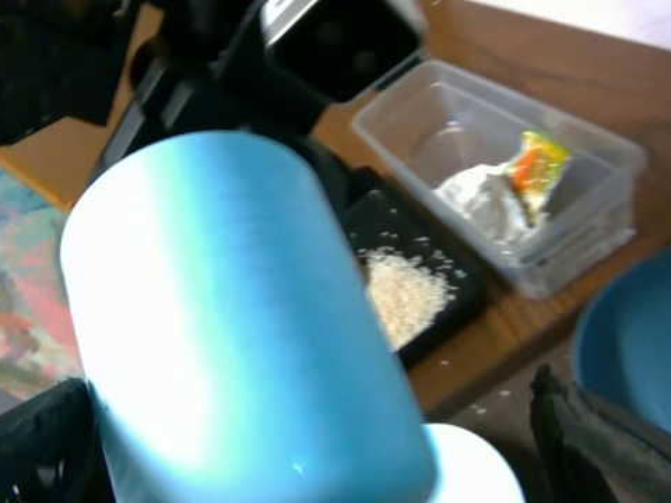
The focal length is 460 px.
Give the depth of pixel (x=197, y=305) relative to the camera. Answer: 0.08 m.
Is pixel (x=670, y=168) farther from the camera than pixel (x=322, y=308), or is it the other way around? Answer: Pixel (x=670, y=168).
How far does the camera sit from pixel (x=631, y=306)? Answer: 0.36 m.
From where this photo was taken, how far away is pixel (x=51, y=288)? Answer: 0.94 m.
Taking depth into account, what's the distance between pixel (x=197, y=305) and pixel (x=631, y=306)? Answer: 0.38 m.
I want to know how far pixel (x=140, y=352) is from the camera. Answer: 0.08 m.
Is it more than 0.05 m from the camera to pixel (x=13, y=471)? Answer: Yes.
What is the true 3D distance from pixel (x=13, y=471) to pixel (x=51, y=288)? Answer: 1.04 m.
